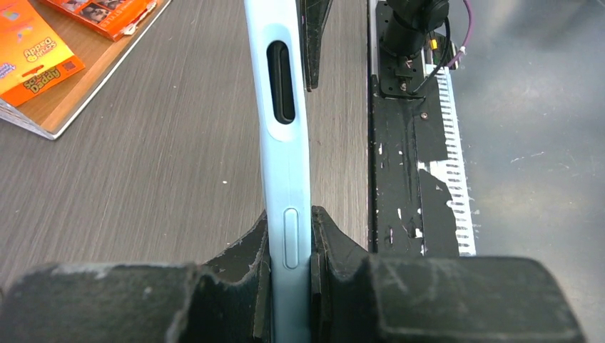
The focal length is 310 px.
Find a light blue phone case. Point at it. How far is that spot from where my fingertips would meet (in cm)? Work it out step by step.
Where the fingertips would meet: at (295, 210), depth: about 14.9 cm
Light blue phone case: at (272, 16), depth: about 6.9 cm
Ahead = object depth - fingertip depth = 6.9 - 14.9 = -8.0 cm
Right of the fingertips: about -0.4 cm
Down from the fingertips: about -5.3 cm
Total distance = sqrt(ahead^2 + right^2 + down^2) = sqrt((-8.0)^2 + (-0.4)^2 + (-5.3)^2) = 9.6 cm
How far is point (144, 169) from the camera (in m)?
0.407
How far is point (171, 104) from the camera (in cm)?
44.7
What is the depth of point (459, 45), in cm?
52.4
